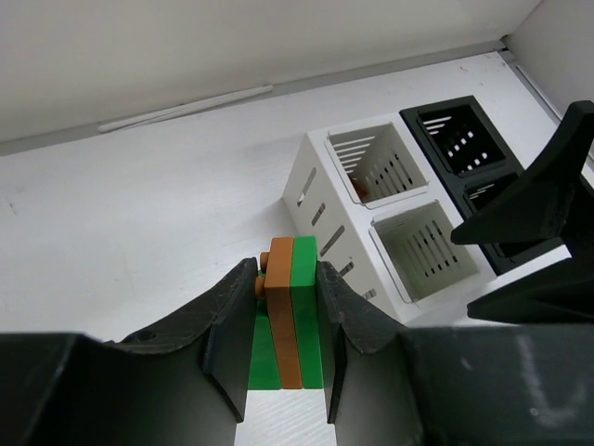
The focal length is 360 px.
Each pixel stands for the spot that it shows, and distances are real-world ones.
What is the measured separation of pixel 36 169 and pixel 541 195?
0.481 metres

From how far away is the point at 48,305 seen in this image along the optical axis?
345mm

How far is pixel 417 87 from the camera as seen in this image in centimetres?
59.0

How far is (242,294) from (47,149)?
41.6 centimetres

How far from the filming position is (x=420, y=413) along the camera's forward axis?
29mm

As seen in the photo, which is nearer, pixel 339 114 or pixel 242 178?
pixel 242 178

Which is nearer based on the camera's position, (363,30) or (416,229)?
(416,229)

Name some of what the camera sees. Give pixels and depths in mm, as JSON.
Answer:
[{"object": "white bins", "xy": [316, 200], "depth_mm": 359}]

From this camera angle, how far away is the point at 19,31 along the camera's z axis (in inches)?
12.50

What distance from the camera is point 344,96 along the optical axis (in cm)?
54.5

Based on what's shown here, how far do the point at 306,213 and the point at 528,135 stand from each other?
45.6cm

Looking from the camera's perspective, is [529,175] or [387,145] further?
[387,145]

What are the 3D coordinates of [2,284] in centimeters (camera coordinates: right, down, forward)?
(-28.4, 5.4, 34.3)

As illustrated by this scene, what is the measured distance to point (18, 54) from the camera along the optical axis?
33.5 centimetres

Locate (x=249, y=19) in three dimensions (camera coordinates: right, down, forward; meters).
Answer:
(-0.059, -0.243, 0.420)

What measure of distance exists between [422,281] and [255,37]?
0.353m

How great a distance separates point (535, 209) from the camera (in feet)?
0.840

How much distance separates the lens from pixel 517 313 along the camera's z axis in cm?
21.9
